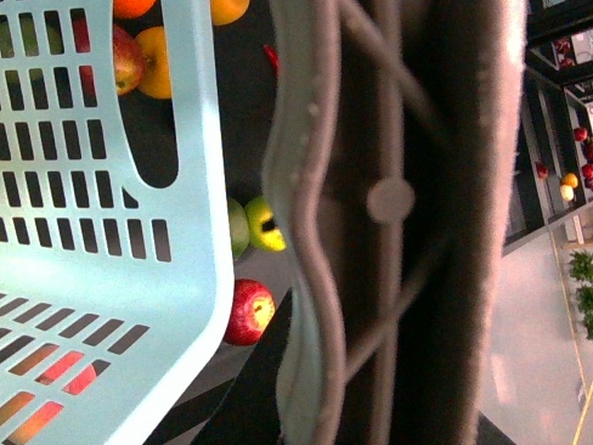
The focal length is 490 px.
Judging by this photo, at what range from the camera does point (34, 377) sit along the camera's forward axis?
20.7 cm

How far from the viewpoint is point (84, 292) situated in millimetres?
252

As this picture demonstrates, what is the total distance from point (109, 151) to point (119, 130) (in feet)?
0.039

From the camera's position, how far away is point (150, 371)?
20.5 centimetres

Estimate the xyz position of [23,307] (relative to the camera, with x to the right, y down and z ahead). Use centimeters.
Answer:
(-14.1, 4.4, 24.7)

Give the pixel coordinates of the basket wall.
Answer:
(137,209)

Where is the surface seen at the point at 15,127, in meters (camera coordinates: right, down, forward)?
(-0.147, -0.050, 0.245)

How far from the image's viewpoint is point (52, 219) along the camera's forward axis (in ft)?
0.850

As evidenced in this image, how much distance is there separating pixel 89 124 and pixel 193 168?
0.223 feet

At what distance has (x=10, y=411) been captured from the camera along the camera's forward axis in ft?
0.638

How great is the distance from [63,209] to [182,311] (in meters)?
0.089

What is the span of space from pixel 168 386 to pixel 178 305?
0.047 metres

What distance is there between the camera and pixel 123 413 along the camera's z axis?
0.602 ft

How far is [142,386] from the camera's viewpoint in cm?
19.7

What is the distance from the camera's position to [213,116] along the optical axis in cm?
22.8
